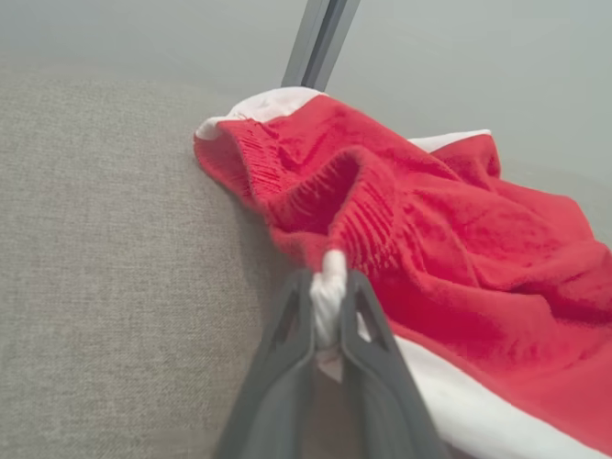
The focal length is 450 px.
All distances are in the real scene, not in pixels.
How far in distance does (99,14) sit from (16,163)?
403 millimetres

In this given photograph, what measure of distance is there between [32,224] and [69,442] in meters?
0.090

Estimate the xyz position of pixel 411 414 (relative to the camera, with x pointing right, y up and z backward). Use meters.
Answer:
(0.017, -0.029, -0.068)

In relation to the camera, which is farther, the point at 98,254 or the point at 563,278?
the point at 563,278

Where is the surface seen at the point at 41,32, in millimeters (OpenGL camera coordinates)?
(-294, 220, -525)

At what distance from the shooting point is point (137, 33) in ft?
1.811

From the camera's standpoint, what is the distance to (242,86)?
633 millimetres

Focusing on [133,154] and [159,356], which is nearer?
[159,356]

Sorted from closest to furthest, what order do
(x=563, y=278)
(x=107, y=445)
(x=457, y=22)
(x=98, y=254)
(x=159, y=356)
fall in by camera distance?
(x=107, y=445), (x=159, y=356), (x=98, y=254), (x=563, y=278), (x=457, y=22)

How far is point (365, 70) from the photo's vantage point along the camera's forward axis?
674 millimetres

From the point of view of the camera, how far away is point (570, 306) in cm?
22.0

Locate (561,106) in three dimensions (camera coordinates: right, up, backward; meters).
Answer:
(0.465, 0.225, -0.797)

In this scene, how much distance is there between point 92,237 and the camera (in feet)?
0.600

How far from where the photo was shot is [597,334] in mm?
230

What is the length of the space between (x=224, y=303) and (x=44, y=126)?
0.452 ft

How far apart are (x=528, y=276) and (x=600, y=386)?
6.2 centimetres

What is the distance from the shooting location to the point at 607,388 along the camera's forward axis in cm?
19.8

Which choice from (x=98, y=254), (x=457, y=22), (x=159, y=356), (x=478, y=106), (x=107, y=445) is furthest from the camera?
(x=478, y=106)

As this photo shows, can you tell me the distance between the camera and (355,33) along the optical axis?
635 millimetres

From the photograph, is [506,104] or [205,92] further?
[506,104]

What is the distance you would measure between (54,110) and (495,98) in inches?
27.56

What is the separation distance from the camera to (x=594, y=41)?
0.717 meters

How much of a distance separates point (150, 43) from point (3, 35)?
153 millimetres
